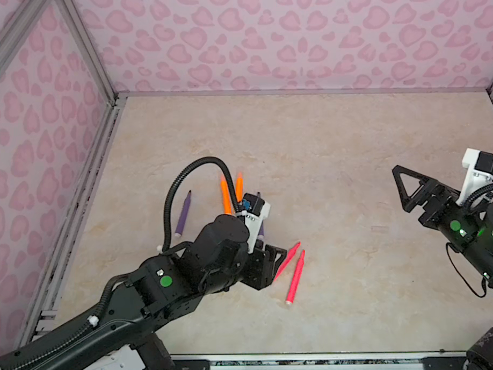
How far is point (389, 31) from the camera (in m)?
1.109
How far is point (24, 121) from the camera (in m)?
0.881
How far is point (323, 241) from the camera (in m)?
0.930
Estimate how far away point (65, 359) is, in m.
0.452
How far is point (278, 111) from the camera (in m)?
1.186
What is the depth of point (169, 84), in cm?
124.6
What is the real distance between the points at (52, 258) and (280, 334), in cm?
56.9
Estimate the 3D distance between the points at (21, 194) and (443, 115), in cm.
110.2
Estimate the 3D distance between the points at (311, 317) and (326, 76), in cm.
68.2
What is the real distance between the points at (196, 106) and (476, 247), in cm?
86.8
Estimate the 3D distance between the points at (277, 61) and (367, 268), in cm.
61.7
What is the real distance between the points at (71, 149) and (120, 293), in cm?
67.8
